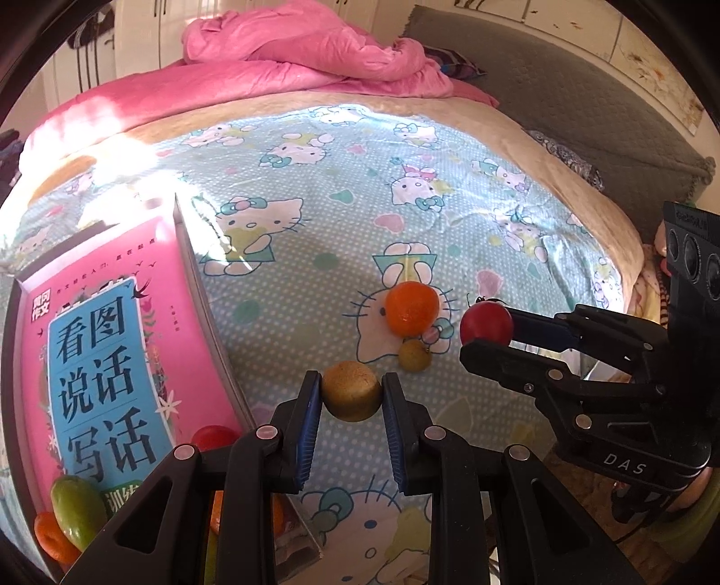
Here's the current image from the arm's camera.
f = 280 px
**Verify: width of the partly hidden orange fruit at (411, 303) > 2 centimetres?**
Yep

**What's the straight distance from the small olive-green round fruit at (351, 390) over to the partly hidden orange fruit at (411, 303)? No need to be exact. Say it as you would aloud.**
Ten centimetres

**The small olive-green round fruit at (351, 390) less wide than 1 centimetre?**
Nope

**Which of the small olive-green round fruit at (351, 390) and the red tomato at (486, 319) is the camera farther from?**
The red tomato

